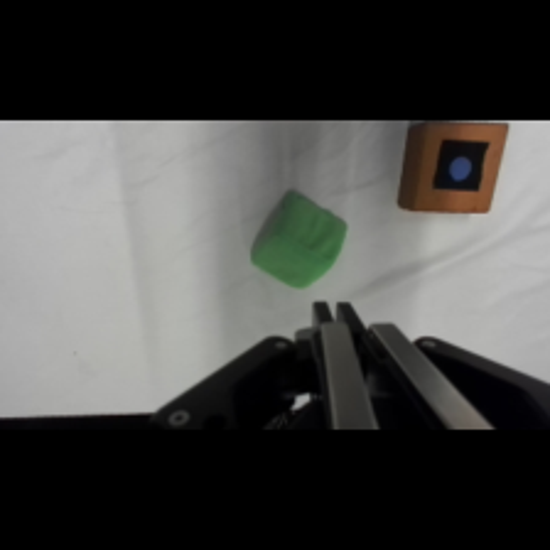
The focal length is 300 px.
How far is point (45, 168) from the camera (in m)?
0.33
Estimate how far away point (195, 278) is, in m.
0.38
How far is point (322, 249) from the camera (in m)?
0.34
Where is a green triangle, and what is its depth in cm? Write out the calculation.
Pixel: (300, 239)
Opposite edges: (277, 279), (320, 207)
Span in the image = sqrt((320 - 277)**2 + (279 - 207)**2) = 84 px
True span ~ 9.8 cm
Depth = focal length * true span / span in the image = 300 * 9.8 / 84 = 35.0 cm
